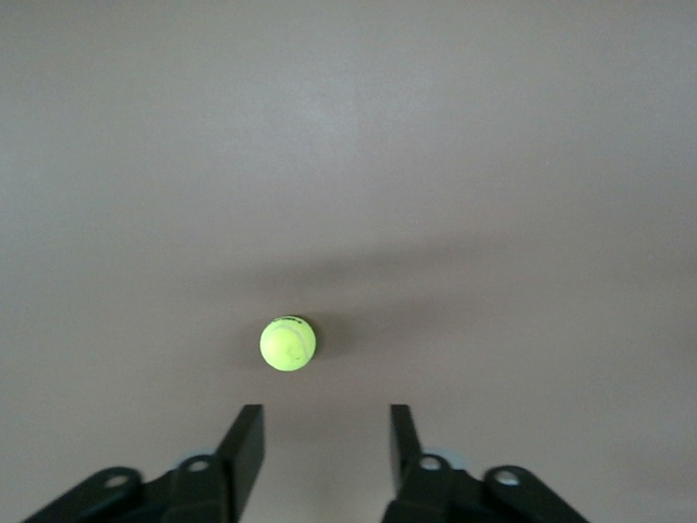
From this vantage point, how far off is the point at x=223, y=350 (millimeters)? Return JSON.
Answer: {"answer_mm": 546}
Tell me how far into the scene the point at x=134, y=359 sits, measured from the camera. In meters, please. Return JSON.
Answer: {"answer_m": 0.546}
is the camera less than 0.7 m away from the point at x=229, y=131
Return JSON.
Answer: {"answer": true}
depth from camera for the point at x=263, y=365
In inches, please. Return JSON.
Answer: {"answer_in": 21.8}
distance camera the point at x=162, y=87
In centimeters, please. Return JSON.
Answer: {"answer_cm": 47.4}
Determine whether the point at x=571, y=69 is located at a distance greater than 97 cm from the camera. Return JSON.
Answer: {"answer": false}
